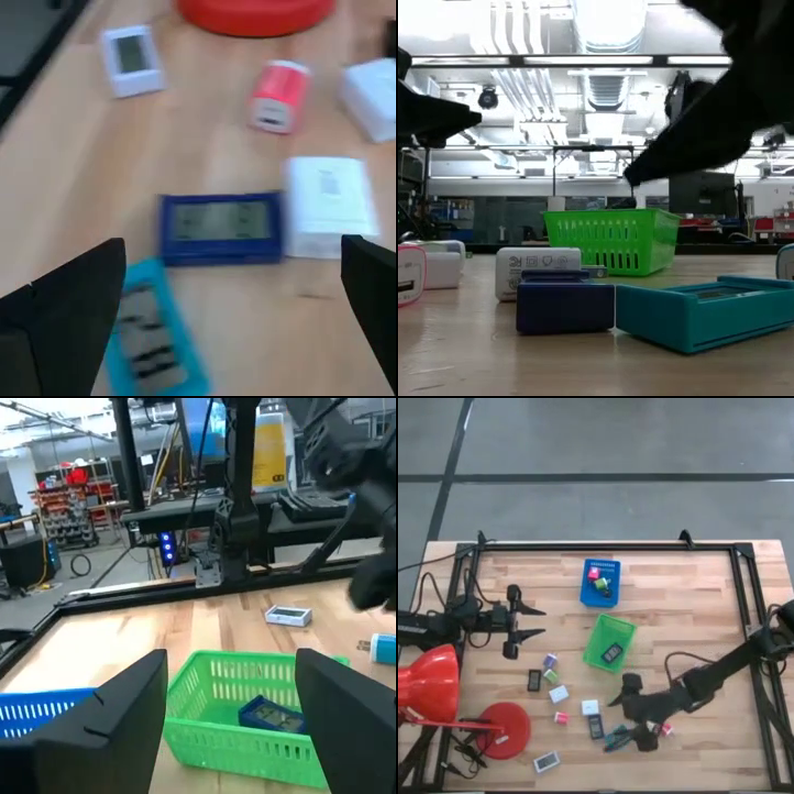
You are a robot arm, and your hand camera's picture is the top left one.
[request] Before grasping the pink-red cube at (x=278, y=96), should you move the gripper right?
[reply] yes
[request] How far left/right must the TCP travel to sit in line with the white cube at (x=386, y=99), in m? Roughly is fine.
[reply] Probably 0.09 meters to the right.
[request] gripper pushed 0.2 meters where it points... still short of the pink-red cube at (x=278, y=96)?
[reply] no
[request] Is the white cube at (x=386, y=99) beyond where the jaws end up after a 0.26 meters advance along their pointing direction?
[reply] no
